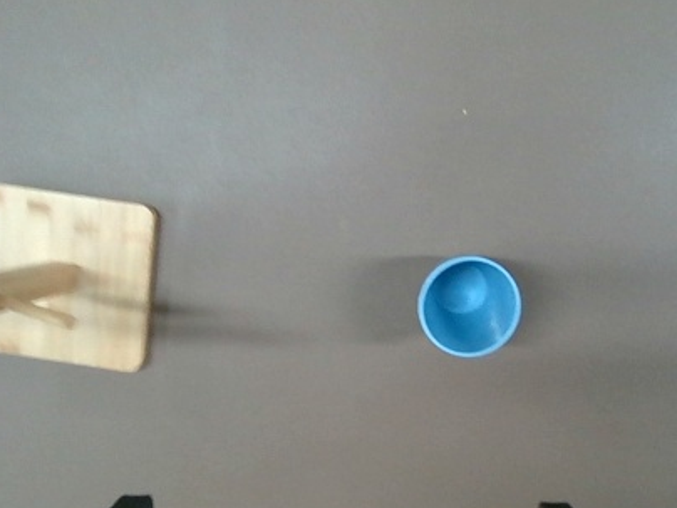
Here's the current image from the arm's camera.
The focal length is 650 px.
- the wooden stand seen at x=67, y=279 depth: 24 inches.
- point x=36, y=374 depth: 26 inches.
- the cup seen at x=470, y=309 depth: 24 inches.
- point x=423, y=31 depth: 23 inches.
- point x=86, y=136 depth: 25 inches.
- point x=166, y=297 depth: 25 inches.
